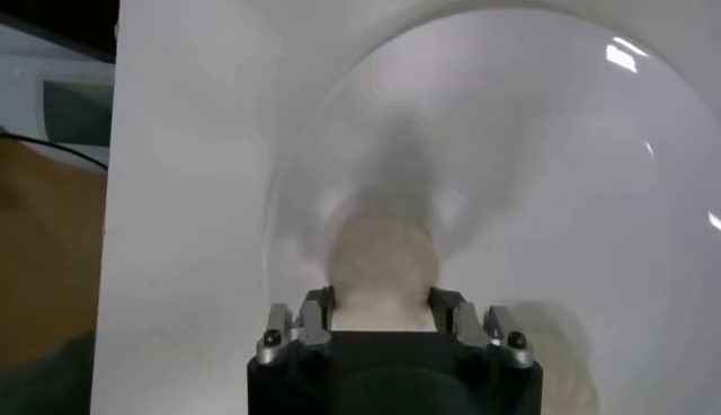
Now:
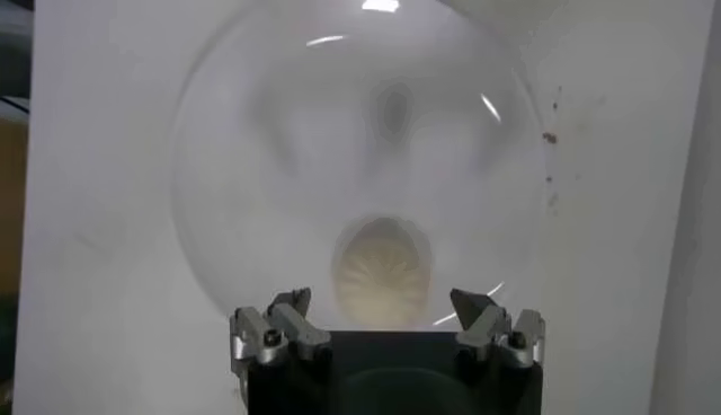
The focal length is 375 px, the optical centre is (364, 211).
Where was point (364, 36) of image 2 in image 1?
[501, 70]
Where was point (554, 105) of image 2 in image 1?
out of view
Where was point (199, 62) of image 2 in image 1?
[296, 113]
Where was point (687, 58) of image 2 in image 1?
out of view
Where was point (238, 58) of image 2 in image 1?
[348, 107]
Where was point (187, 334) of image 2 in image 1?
out of view
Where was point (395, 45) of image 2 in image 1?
[541, 79]
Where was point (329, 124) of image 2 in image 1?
[457, 182]
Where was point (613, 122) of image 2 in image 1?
out of view
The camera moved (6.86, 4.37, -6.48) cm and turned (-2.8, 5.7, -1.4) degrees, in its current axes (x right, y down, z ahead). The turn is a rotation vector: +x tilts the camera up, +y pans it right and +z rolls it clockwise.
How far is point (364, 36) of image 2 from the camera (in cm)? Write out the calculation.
Match in image 1: (501, 70)
Lens distortion: small
Corrected for the turn = (501, 70) rotated by (2.8, -5.7, 1.4) degrees = (466, 56)
Parallax in x = 466 - 364 = 102 px
Pixels from centre = 466 - 364 = 102 px
Depth = (focal length * move right - pixels from centre * move ahead) / parallax = (375 * 6.86 - 102 * (-6.48)) / 102 = (2572.5 - (-660.96)) / 102 = 3233.46 / 102 = 31.7 cm
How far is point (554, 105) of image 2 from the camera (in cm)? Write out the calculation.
Match in image 1: out of view, so can't triangulate
Estimated depth ≈ 34.9 cm
